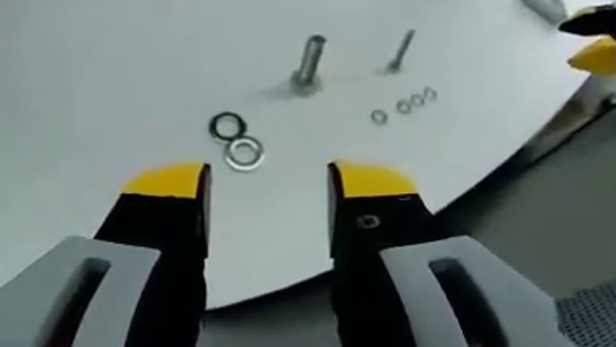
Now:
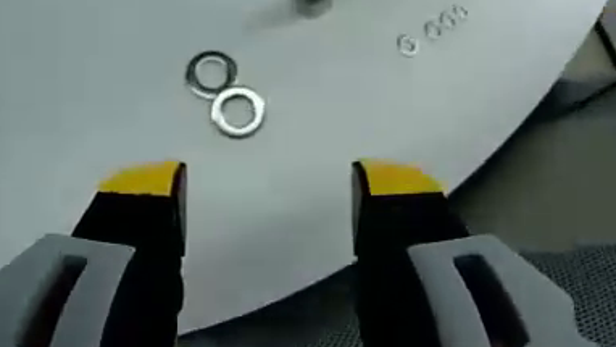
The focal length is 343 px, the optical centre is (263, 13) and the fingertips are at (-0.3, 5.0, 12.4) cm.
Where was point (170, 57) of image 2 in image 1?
[197, 114]
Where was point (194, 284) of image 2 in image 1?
[211, 283]
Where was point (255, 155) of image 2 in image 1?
[257, 185]
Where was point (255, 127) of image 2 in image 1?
[257, 166]
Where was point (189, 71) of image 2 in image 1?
[211, 124]
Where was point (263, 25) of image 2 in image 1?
[266, 99]
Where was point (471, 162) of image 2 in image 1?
[434, 206]
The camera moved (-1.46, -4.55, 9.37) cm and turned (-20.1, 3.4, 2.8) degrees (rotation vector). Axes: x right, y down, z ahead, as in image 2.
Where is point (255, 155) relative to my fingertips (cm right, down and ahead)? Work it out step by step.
In image 1: (257, 185)
Lens distortion: too large to triangulate
Depth by eye ≈ 20.8 cm
Right of the camera ≈ -0.5 cm
Down from the camera ≈ 9.2 cm
Offset = (right, down, depth) - fingertips = (-0.5, 9.2, 20.8) - (-0.3, 5.0, 12.4) = (-0.2, 4.2, 8.4) cm
Between the fingers? no
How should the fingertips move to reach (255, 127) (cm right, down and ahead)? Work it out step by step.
In image 1: (257, 166)
Lens distortion: too large to triangulate
Depth by eye ≈ 21.7 cm
Right of the camera ≈ -0.6 cm
Down from the camera ≈ 7.5 cm
Offset = (right, down, depth) - fingertips = (-0.6, 7.5, 21.7) - (-0.3, 5.0, 12.4) = (-0.3, 2.5, 9.3) cm
Between the fingers? no
